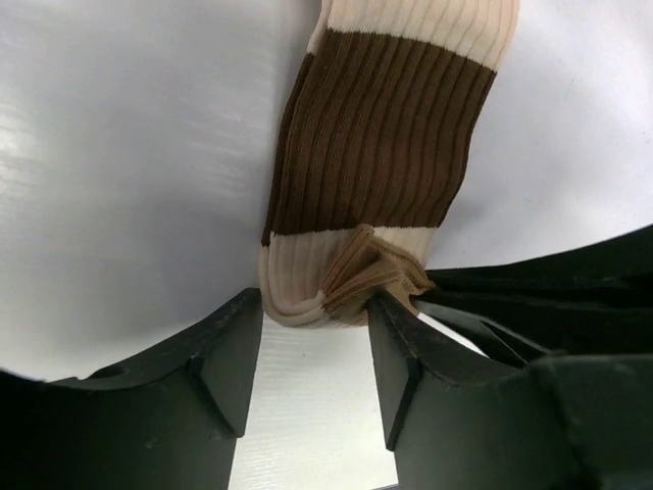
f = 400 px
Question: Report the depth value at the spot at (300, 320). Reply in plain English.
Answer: Roughly 14.6 cm.

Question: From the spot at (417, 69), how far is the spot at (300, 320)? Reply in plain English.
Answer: Close to 9.5 cm.

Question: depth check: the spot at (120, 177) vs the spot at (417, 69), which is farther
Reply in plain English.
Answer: The spot at (417, 69) is more distant.

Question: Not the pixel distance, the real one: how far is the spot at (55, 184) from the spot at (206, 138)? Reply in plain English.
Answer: The distance is about 4.1 cm.

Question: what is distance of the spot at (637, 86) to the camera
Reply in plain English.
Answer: Depth: 19.8 cm.

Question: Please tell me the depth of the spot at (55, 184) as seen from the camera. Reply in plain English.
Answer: 10.5 cm or so.

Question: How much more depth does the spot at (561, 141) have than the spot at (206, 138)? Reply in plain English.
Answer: About 7.4 cm further away.

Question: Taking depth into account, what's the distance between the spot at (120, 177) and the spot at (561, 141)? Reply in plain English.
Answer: ~19.1 cm

